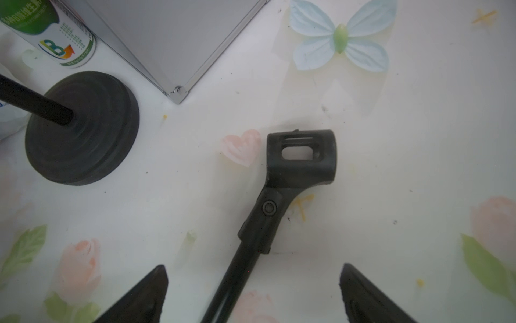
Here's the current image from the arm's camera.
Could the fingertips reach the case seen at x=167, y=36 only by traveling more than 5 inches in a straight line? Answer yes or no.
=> Yes.
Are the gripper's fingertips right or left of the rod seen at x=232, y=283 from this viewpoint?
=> Right.
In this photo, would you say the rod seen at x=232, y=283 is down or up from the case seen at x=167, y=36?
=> Down.
